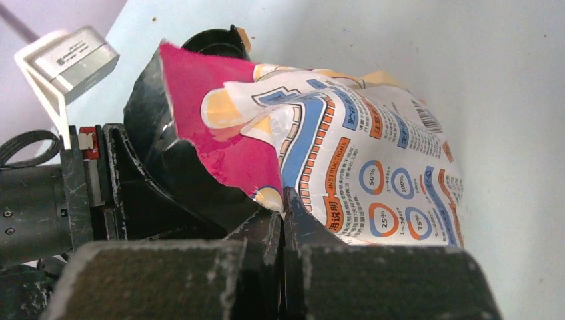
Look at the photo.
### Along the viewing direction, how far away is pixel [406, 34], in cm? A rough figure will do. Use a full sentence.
The estimated depth of pixel [406, 34] from the camera is 47 centimeters.

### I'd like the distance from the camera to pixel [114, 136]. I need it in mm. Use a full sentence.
Seen from the camera, pixel [114, 136] lies at a depth of 176 millimeters.

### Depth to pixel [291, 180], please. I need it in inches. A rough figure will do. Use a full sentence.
Pixel [291, 180] sits 6 inches from the camera.

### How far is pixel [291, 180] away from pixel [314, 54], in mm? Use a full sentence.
The distance from pixel [291, 180] to pixel [314, 54] is 402 millimeters.

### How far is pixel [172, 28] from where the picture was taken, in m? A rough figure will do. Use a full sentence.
Relative to the camera, pixel [172, 28] sits at a depth of 0.58 meters.

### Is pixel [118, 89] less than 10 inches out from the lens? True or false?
False

